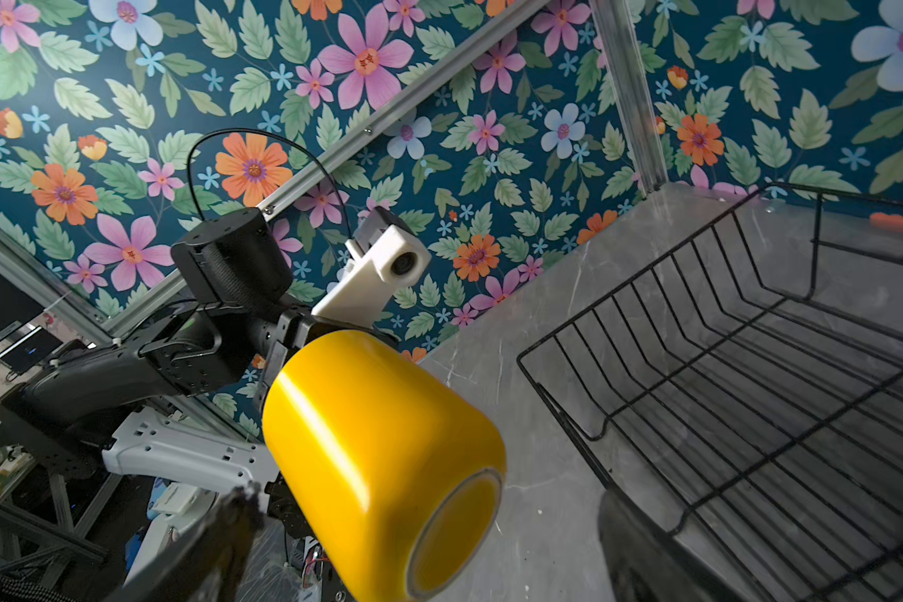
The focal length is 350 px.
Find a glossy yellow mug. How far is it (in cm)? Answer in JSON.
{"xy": [388, 455], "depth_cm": 12.8}
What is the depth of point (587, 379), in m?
0.482
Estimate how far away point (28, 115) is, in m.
0.526
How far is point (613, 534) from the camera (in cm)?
8.1
